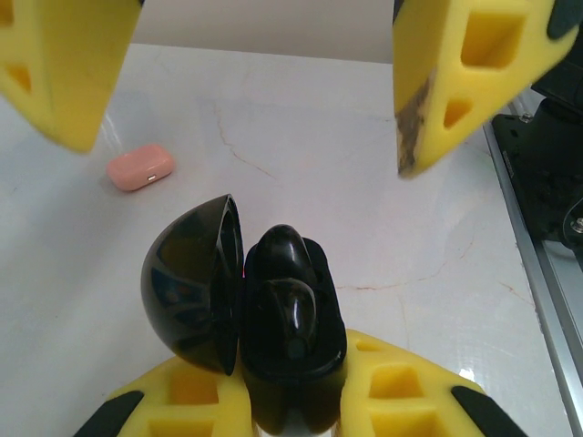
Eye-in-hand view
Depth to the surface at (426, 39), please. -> Around 78 millimeters.
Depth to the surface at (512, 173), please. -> Around 349 millimeters.
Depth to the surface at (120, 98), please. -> Around 479 millimeters.
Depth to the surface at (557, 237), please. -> Around 292 millimeters.
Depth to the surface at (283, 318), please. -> Around 61 millimeters.
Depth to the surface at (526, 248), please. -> Around 288 millimeters.
